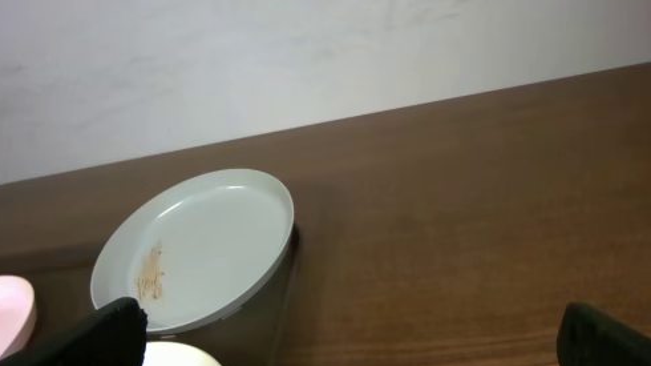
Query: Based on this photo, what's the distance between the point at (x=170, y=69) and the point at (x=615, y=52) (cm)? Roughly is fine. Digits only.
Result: 61
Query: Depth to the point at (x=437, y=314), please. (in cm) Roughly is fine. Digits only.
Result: 30
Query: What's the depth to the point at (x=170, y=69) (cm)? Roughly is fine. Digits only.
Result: 62
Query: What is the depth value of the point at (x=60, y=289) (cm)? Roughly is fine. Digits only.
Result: 44
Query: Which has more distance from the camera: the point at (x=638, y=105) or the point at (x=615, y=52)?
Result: point at (x=615, y=52)
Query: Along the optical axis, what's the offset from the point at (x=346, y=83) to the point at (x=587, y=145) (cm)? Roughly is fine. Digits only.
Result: -18
